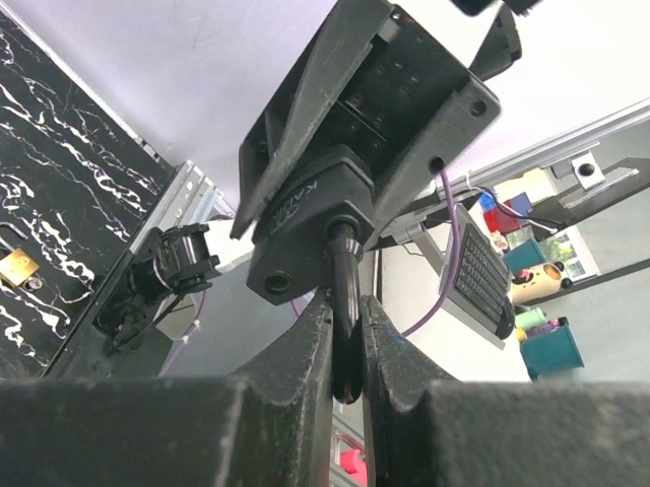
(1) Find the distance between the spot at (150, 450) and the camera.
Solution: 3.1 centimeters
